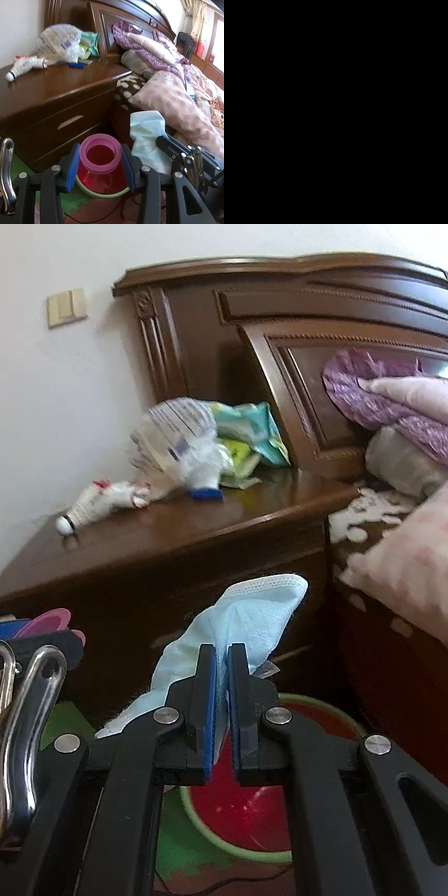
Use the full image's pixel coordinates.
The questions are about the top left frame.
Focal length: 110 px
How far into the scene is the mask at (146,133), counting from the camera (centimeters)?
Approximately 16.5cm
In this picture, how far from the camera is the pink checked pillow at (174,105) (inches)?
Approximately 11.9in
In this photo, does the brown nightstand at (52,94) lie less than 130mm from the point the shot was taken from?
No
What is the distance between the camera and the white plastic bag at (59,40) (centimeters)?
Approximately 27.5cm
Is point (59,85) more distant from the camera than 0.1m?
Yes
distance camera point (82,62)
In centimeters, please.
Approximately 35.1cm
